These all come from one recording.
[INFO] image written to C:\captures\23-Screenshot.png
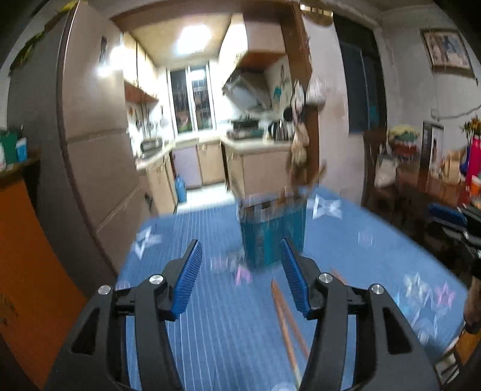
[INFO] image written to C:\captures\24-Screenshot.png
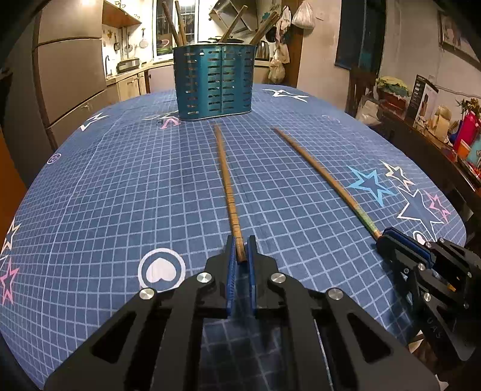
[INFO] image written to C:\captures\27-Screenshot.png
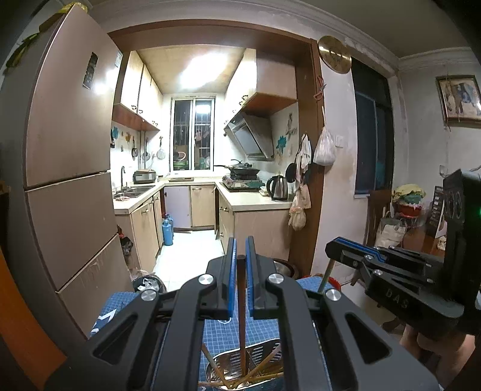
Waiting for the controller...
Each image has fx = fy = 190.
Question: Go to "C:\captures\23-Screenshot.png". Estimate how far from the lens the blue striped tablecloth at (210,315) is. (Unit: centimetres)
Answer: 28.4

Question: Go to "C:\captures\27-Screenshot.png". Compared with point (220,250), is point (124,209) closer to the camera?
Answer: yes

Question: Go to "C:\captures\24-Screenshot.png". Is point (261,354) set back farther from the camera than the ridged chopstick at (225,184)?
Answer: no

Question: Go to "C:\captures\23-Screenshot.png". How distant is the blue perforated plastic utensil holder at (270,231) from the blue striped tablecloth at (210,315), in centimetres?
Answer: 19.6

